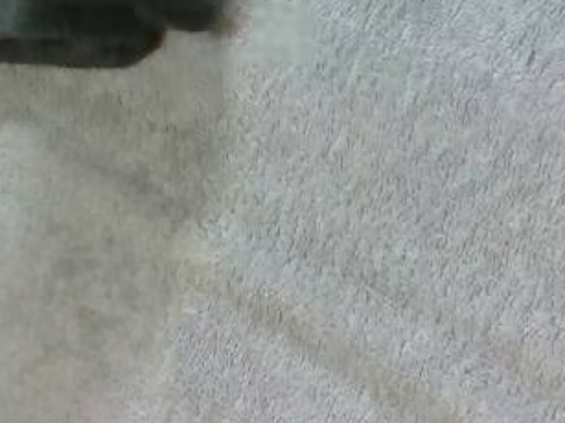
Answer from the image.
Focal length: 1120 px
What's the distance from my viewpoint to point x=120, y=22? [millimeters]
468 mm
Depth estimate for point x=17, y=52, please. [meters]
0.502 m
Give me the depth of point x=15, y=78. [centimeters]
53.5 cm
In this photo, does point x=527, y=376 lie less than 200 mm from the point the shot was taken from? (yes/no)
No
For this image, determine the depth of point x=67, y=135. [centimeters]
50.6 cm
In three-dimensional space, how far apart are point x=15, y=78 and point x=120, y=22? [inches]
3.6 in
